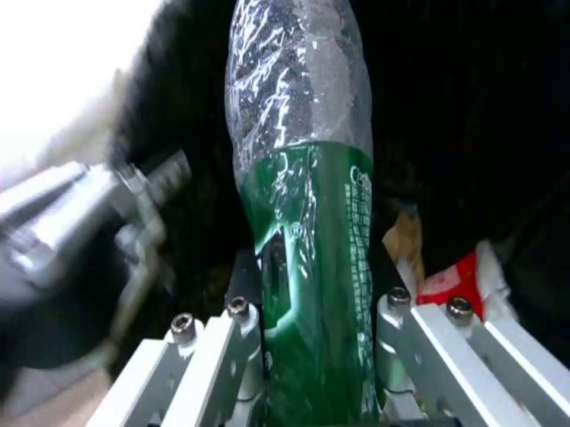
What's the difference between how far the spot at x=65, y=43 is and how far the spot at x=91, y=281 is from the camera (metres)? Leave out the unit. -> 0.23
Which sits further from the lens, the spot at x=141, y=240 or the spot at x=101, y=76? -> spot at x=101, y=76
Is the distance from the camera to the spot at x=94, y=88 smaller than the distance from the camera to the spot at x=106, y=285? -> Nope
